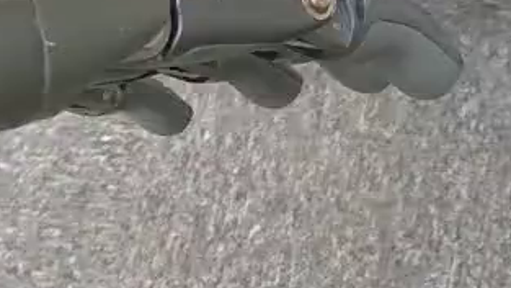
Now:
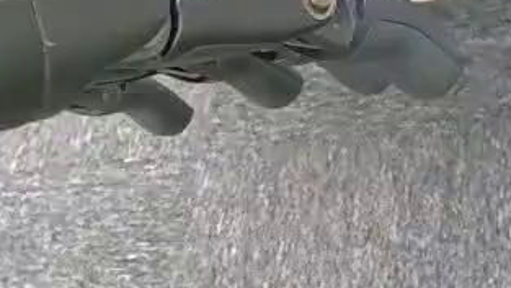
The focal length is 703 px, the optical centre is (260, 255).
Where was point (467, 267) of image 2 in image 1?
[429, 158]
